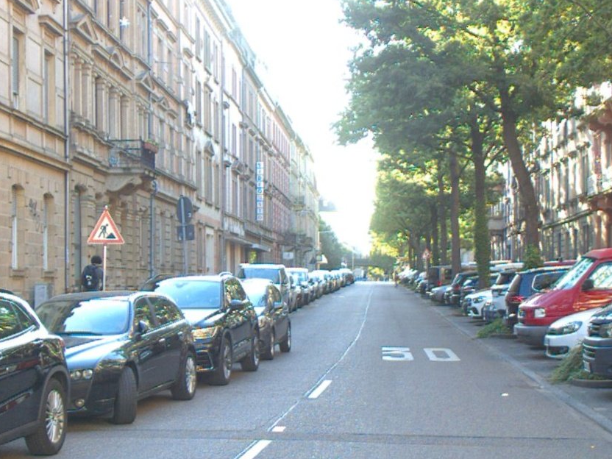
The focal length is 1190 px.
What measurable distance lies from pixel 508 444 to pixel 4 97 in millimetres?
20191

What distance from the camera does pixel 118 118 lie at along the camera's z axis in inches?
1642

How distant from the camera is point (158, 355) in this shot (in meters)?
14.3

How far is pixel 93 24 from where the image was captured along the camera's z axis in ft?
125

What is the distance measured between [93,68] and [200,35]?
2431 cm

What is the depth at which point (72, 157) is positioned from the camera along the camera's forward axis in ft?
114

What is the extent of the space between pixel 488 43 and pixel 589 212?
33.5 m

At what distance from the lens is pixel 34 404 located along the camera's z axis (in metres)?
10.2

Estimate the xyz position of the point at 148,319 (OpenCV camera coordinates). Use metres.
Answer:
(-2.00, 1.09, 14.96)

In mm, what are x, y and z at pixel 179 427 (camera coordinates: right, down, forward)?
(-1379, 2043, 12756)

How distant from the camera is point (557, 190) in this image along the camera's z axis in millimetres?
74581

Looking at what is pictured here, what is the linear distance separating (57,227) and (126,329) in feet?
62.9

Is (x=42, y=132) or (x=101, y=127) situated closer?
(x=42, y=132)

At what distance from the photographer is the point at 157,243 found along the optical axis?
4862 centimetres

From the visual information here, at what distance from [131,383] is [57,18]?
22.7 meters

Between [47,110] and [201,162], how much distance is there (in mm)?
28318

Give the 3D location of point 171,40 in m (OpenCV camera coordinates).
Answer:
(-6.01, -8.00, 52.98)

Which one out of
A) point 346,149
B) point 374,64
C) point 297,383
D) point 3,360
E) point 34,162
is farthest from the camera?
point 346,149

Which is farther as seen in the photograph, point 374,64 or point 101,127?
point 101,127

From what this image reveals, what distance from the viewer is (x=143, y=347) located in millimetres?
13730

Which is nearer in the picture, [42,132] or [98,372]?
[98,372]

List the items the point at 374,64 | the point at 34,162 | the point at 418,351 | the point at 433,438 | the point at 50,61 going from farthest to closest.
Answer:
the point at 50,61 → the point at 34,162 → the point at 374,64 → the point at 418,351 → the point at 433,438

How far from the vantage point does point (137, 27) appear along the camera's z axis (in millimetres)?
44526
